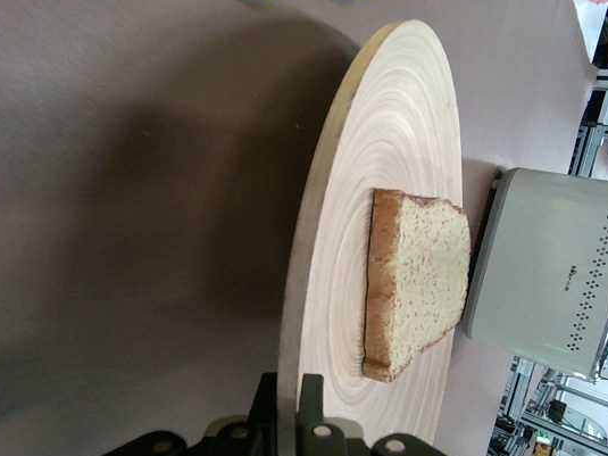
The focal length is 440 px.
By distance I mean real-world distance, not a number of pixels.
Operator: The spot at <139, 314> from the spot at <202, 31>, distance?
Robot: I'd say 11.9cm.
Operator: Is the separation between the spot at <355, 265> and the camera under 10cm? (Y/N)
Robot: N
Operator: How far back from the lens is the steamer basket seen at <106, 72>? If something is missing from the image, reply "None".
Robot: None
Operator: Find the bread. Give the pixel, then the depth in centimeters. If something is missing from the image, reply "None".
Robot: <423, 280>, 26.1cm
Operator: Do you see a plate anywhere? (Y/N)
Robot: Y
